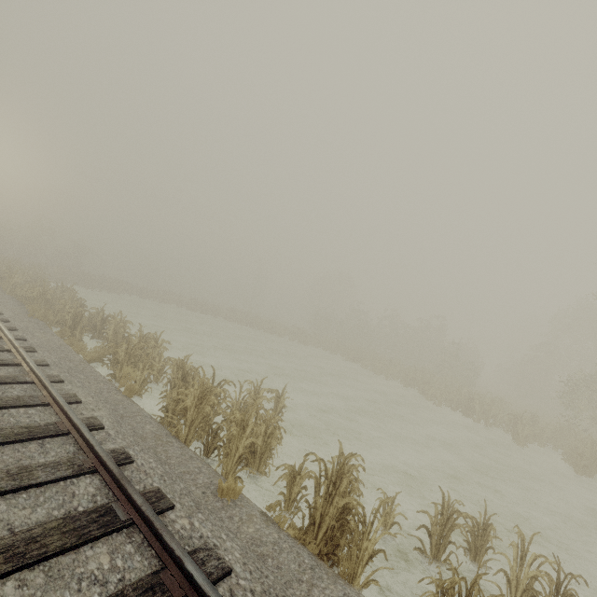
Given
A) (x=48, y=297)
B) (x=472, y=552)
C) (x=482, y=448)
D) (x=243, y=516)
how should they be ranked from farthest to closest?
(x=48, y=297) > (x=482, y=448) > (x=472, y=552) > (x=243, y=516)

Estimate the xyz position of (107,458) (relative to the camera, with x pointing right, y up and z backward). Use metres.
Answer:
(-2.83, -2.37, -4.43)

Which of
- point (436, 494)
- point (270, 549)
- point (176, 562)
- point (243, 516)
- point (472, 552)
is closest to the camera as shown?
point (176, 562)

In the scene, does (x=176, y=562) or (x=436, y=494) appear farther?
(x=436, y=494)

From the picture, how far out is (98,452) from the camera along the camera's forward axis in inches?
178

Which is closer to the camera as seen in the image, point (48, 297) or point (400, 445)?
point (400, 445)

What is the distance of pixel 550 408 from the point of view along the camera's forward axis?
97.2 feet

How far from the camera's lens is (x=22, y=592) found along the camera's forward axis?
2.68 metres

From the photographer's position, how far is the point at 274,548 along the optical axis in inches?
161

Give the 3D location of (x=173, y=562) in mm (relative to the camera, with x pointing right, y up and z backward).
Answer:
(-1349, -2865, -3234)

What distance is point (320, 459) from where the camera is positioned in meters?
5.05

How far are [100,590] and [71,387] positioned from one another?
5322 mm

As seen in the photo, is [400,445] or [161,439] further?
[400,445]

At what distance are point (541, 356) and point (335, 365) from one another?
824 inches

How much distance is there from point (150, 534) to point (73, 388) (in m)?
4.89

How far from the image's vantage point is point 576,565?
708 cm

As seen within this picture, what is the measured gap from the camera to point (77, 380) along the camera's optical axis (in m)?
7.60

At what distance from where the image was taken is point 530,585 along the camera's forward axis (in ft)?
15.1

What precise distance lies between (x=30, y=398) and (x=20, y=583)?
4.17 m

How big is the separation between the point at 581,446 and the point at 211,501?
16.8 m

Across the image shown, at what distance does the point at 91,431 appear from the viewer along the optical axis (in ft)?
17.7
